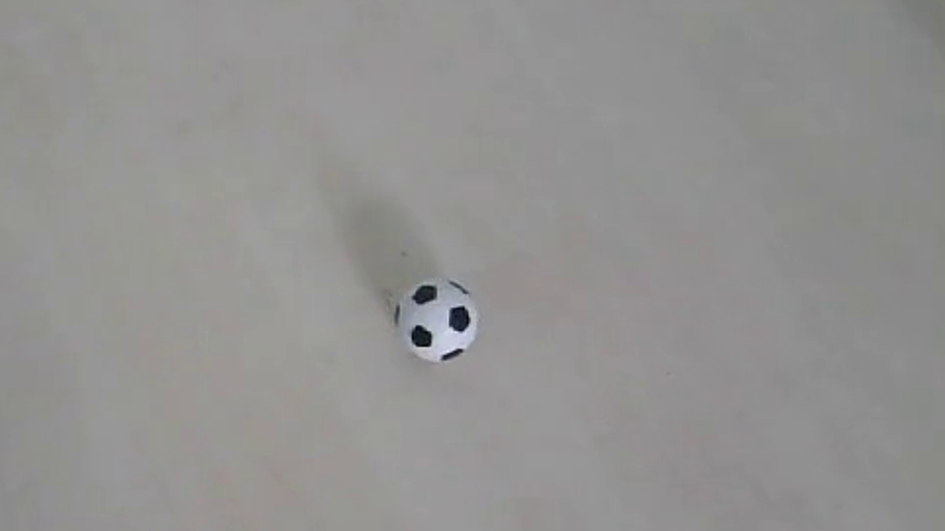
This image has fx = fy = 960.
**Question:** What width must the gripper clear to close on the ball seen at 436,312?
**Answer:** Approx. 33 millimeters

